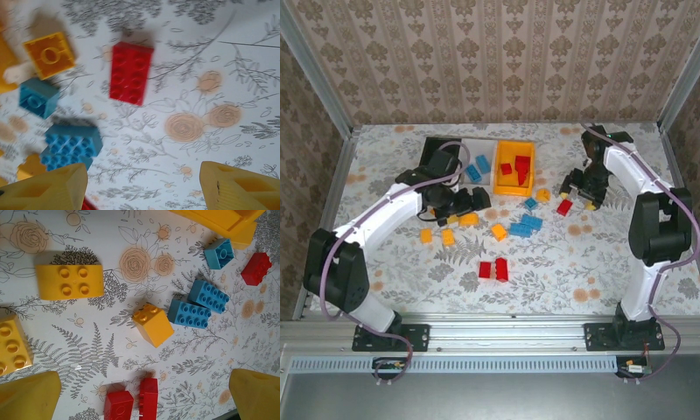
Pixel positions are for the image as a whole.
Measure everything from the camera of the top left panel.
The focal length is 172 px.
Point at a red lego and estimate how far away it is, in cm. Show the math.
Position in the image: (131, 73)
Endpoints: (111, 69), (147, 77)
Size in the image = √((147 − 111)² + (77 − 69)²) = 37 px
Physical size ≈ 3.1 cm
Depth = focal length × physical size ÷ size in the image = 172 × 3.1 ÷ 37 = 14.4 cm
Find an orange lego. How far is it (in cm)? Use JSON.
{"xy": [49, 55], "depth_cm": 14.8}
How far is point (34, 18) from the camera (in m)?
0.15
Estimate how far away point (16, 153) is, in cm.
27.4
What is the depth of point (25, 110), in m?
0.22
